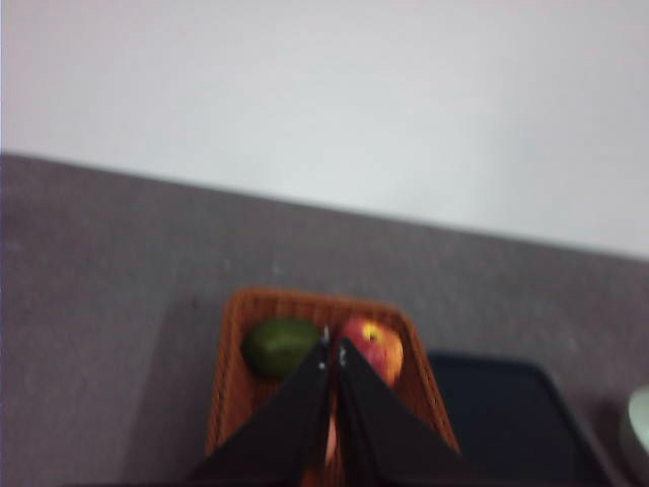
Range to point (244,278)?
58.3 centimeters from the camera.
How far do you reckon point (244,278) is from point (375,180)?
Roughly 31.0 centimeters.
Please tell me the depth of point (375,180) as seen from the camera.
Point (375,180) sits about 78.3 centimeters away.
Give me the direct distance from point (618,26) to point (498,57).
Best guess: 18.0 centimeters.
